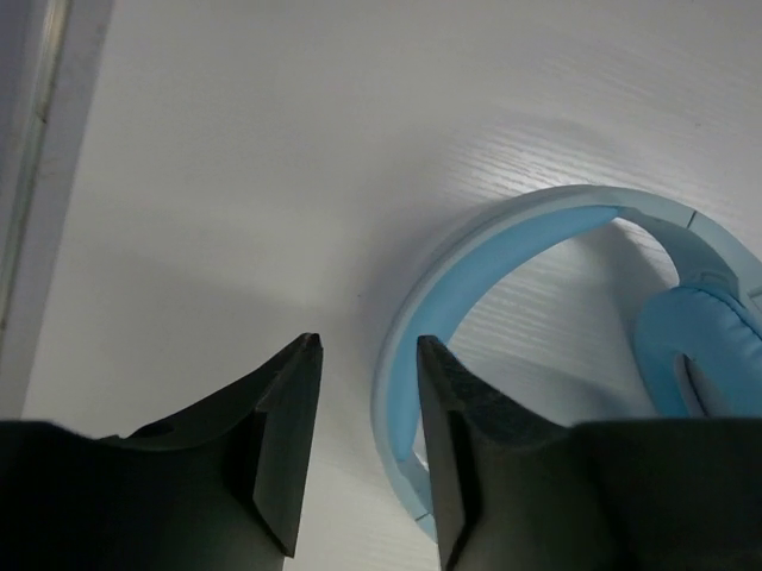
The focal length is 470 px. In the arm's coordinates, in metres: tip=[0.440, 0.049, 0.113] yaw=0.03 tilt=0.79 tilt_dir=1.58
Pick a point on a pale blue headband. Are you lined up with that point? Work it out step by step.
Pale blue headband: at (500, 238)
Spot straight below the gripper: (369, 304)
Error right in the image ≈ 0.055 m
Error up in the image ≈ 0.033 m
Image right, in the arm's axes = (cos(yaw), sin(yaw)) = (cos(0.03), sin(0.03)) = (1.000, 0.030)
Image up, in the arm's axes = (-sin(yaw), cos(yaw)) = (-0.030, 1.000)
Move = error right * image right + error up * image up = 0.055 * (1.000, 0.030) + 0.033 * (-0.030, 1.000) = (0.054, 0.035) m
Goal = tip + move = (0.440, 0.049) + (0.054, 0.035) = (0.494, 0.084) m
Distance to move = sqrt(0.054^2 + 0.035^2) = 0.064 m
Lined up (within 0.02 m)? 0.064 >= 0.02, so no
